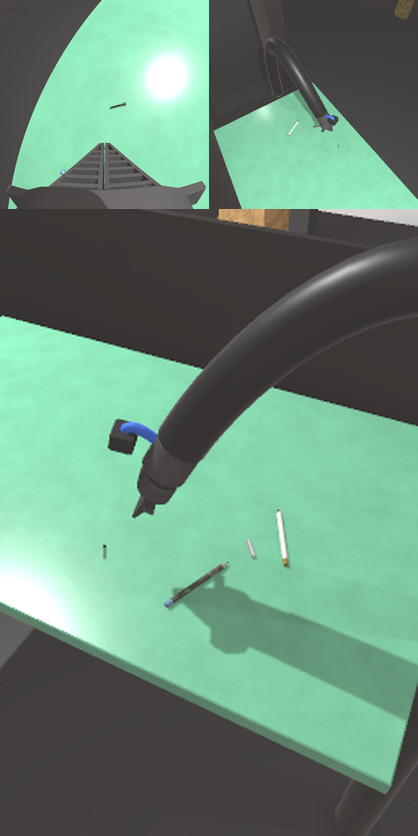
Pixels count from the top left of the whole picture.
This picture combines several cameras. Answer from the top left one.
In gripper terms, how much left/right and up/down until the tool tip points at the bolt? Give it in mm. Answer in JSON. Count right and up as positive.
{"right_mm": 22, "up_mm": 4}
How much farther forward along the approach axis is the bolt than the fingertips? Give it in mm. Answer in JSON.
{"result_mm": 111}
